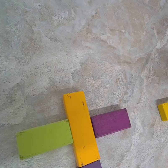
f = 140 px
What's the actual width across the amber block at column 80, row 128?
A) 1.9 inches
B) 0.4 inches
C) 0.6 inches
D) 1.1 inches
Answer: D) 1.1 inches
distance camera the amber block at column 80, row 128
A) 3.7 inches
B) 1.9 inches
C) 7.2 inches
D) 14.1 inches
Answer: C) 7.2 inches
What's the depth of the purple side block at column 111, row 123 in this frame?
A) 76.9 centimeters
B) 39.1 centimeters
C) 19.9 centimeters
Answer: C) 19.9 centimeters
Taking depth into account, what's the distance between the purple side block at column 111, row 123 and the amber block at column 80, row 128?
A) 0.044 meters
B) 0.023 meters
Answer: A) 0.044 meters
